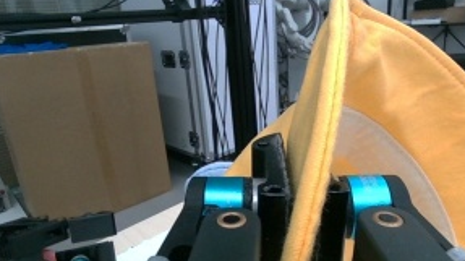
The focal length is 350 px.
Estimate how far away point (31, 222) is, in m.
0.308
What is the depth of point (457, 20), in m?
2.608
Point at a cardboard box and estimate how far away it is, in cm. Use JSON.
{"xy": [75, 98], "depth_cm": 158.8}
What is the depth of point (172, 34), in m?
2.006
